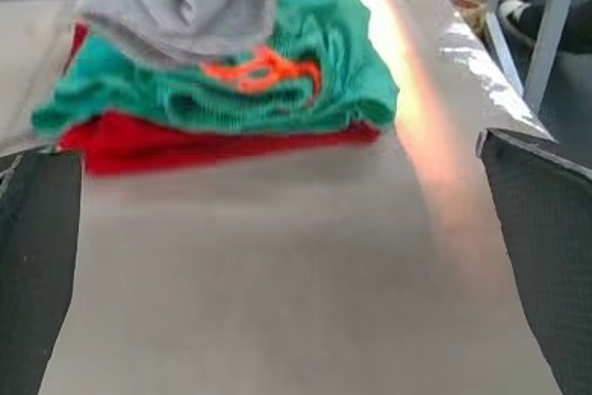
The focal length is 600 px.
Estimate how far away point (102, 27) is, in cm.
30.4
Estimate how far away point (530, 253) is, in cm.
8.5
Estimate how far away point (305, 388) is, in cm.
26.3
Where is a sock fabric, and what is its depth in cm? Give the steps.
Location: (117, 143)
Edges: (59, 143), (365, 143)
Apparent size = 365 - 59 = 306 px
Real size ~ 21.2 cm
Distance from the camera = focal length * real size / apparent size = 600 * 21.2 / 306 = 41.6 cm
